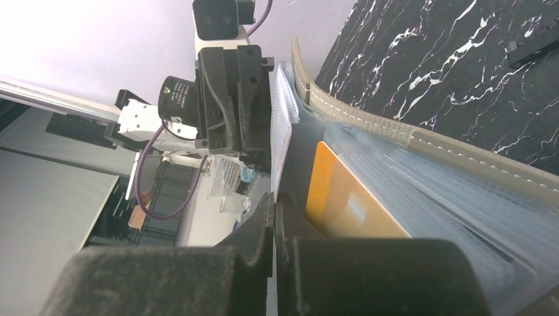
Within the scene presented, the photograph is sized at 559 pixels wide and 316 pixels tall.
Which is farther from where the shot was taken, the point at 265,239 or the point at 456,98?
the point at 456,98

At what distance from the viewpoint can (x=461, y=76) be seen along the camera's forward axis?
306 millimetres

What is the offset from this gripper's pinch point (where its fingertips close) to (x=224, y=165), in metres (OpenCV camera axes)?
(-0.228, 0.000, 1.036)

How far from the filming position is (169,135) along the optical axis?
0.486 meters

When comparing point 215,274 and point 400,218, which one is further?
point 400,218

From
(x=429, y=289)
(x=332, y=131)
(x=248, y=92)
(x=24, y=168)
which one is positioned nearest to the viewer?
(x=429, y=289)

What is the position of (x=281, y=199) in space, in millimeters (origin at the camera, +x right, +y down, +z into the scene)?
(1, 17, 126)

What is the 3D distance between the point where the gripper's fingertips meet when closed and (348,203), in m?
0.063

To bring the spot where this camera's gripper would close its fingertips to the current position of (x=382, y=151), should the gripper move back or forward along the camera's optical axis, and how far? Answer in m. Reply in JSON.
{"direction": "back", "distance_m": 0.050}

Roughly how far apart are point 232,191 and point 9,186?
2.746m

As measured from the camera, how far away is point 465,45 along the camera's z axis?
0.311 metres

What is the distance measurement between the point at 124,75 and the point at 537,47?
2.719 ft

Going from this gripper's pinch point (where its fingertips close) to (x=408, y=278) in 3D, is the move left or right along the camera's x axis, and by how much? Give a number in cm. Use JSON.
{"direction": "right", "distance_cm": 1.6}

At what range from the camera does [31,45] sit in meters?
0.699

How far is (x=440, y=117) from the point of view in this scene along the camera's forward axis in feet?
1.045

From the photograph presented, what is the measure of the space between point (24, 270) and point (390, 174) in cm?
307.4

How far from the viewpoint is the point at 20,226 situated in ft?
7.889

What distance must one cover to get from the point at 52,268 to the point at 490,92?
302.4 cm

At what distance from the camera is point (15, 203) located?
251.1 cm

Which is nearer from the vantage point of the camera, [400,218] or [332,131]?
[400,218]

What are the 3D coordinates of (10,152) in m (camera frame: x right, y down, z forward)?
(-2.644, -0.084, 2.770)

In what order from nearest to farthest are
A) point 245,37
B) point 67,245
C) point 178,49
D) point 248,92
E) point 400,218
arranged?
1. point 400,218
2. point 248,92
3. point 245,37
4. point 178,49
5. point 67,245

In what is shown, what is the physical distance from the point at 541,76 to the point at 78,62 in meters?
0.906

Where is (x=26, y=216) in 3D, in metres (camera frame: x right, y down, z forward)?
(-2.214, 0.490, 2.470)

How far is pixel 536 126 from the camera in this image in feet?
0.740

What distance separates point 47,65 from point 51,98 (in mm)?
89

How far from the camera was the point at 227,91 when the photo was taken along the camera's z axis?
249 mm
